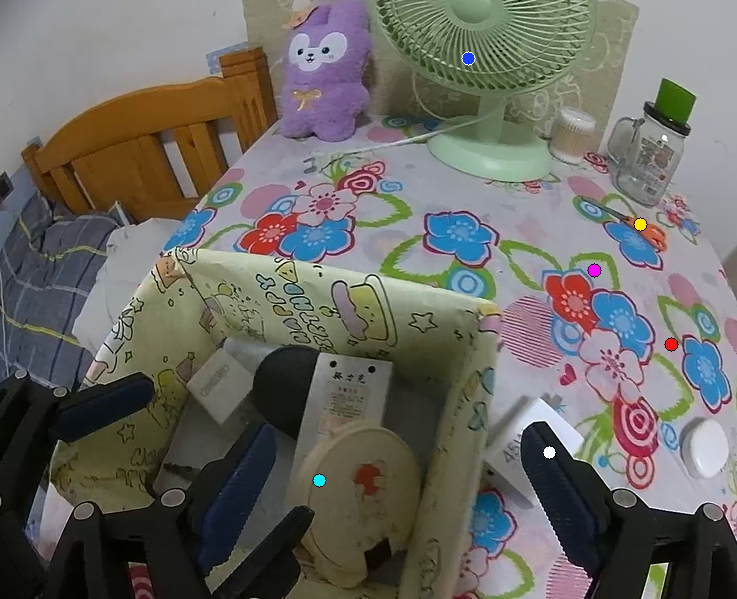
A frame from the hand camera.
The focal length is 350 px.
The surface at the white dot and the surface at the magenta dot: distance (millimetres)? Approximately 278 millimetres.
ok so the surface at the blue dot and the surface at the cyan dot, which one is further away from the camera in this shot Probably the surface at the blue dot.
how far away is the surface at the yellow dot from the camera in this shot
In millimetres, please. Estimated at 336 millimetres.
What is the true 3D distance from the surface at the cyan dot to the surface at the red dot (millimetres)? It comes to 321 millimetres.
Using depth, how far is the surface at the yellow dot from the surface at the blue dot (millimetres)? It's about 291 millimetres.
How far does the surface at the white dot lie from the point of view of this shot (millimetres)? 84 millimetres.
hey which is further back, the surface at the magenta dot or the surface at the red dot Looks like the surface at the magenta dot.
